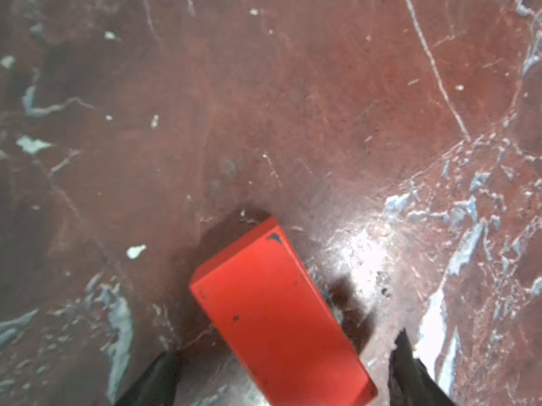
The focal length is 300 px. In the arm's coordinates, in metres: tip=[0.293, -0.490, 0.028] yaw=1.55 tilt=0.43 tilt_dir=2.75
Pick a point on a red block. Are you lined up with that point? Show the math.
Red block: at (276, 329)
Where the gripper would land: (282, 362)
Error right in the picture ≈ -0.003 m
Error up in the picture ≈ 0.014 m
Picture right, in the arm's axes = (cos(yaw), sin(yaw)) = (cos(1.55), sin(1.55)) = (0.021, 1.000)
Picture up, in the arm's axes = (-sin(yaw), cos(yaw)) = (-1.000, 0.021)
Move = error right · picture right + error up · picture up = -0.003 · (0.021, 1.000) + 0.014 · (-1.000, 0.021) = (-0.014, -0.003) m
Goal = tip + move = (0.293, -0.490) + (-0.014, -0.003) = (0.279, -0.493) m
Distance to move = √((-0.014)² + (-0.003)²) = 0.014 m
Lined up (within 0.02 m)? 0.014 < 0.02, so yes
